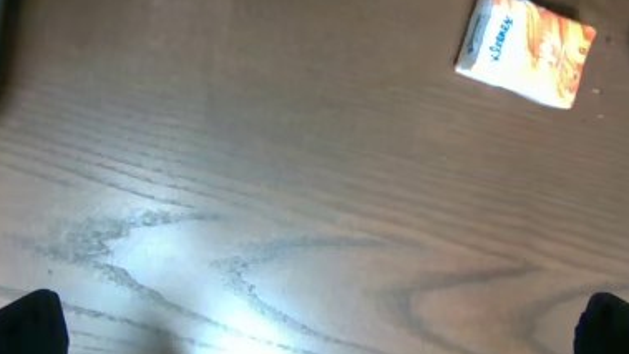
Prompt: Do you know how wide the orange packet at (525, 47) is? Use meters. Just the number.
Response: 0.072

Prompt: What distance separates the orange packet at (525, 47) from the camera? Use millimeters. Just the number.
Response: 315

